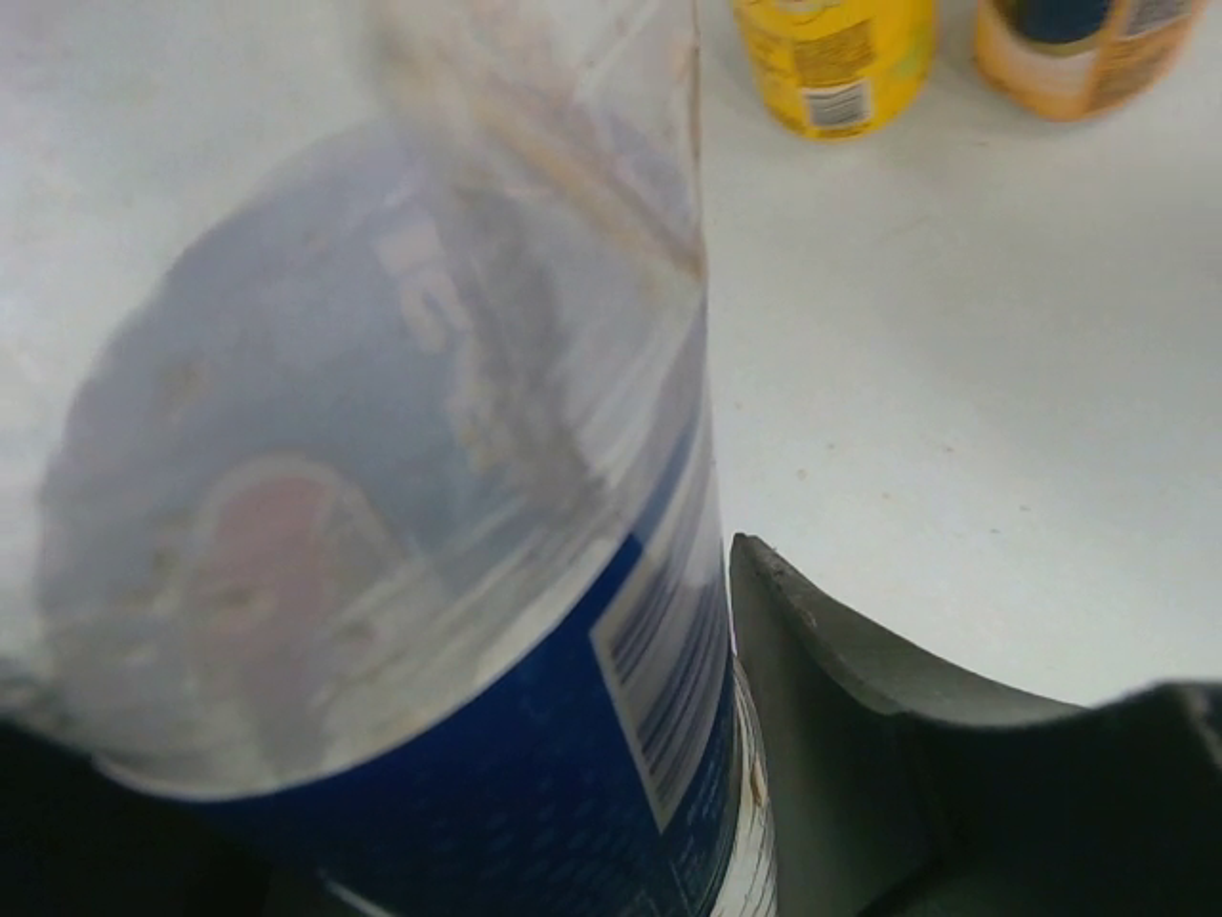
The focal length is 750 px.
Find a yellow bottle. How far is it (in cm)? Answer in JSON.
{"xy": [842, 65], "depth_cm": 24.5}
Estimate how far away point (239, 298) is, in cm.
25.4
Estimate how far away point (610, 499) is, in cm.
28.8
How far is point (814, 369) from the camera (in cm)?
30.1
